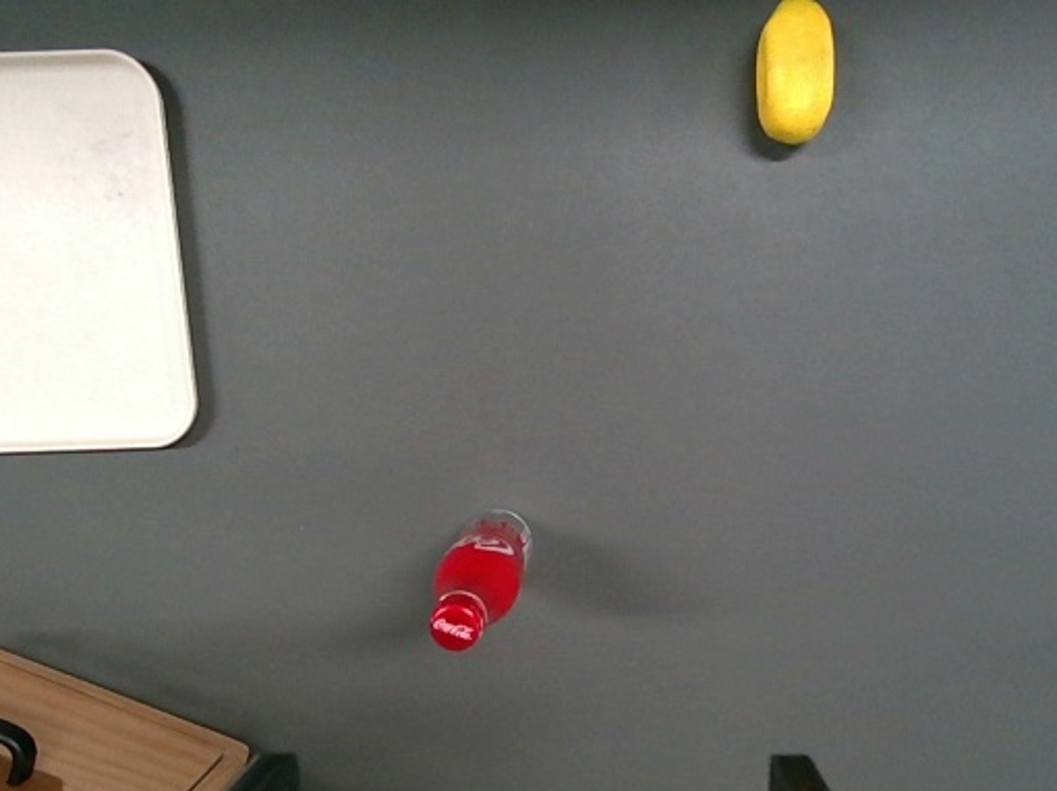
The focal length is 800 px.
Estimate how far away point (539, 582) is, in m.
0.614
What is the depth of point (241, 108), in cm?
55.0
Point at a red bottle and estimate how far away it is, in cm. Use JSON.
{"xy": [479, 582], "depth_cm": 46.1}
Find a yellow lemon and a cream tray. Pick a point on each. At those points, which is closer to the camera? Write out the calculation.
Yellow lemon: at (798, 71), depth ≈ 49.8 cm
Cream tray: at (27, 247), depth ≈ 56.6 cm
Depths: 49.8 < 56.6
Closer: yellow lemon
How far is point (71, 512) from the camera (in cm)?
60.3
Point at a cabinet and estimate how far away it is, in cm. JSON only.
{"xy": [88, 777], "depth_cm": 53.4}
